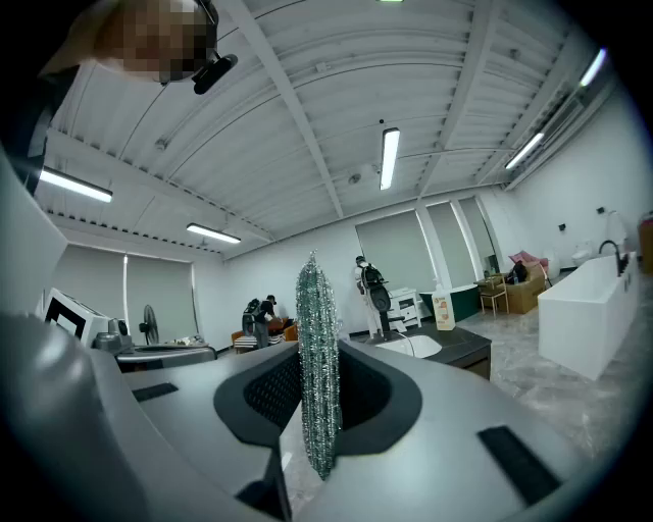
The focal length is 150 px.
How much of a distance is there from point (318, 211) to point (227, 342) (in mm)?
4252

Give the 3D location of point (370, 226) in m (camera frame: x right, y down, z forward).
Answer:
(1.161, -0.912, 3.561)

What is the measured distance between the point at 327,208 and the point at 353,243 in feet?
3.336

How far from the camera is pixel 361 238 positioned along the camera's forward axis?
3.577 m

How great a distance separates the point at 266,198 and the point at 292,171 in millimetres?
719

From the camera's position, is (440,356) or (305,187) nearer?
(440,356)

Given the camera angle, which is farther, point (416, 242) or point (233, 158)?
point (416, 242)

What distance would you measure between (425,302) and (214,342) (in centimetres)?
504.8

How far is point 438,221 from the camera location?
10.192ft

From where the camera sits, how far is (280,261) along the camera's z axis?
3.910 meters

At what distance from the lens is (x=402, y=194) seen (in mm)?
3105

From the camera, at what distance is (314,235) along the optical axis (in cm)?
381.6

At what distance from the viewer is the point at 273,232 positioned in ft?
12.611

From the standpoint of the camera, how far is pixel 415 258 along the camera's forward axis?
125.63 inches

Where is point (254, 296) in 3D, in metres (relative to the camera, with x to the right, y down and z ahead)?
(-1.834, 0.851, 3.912)

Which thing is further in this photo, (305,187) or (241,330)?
(241,330)

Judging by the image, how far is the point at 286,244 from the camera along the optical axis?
394.7 centimetres
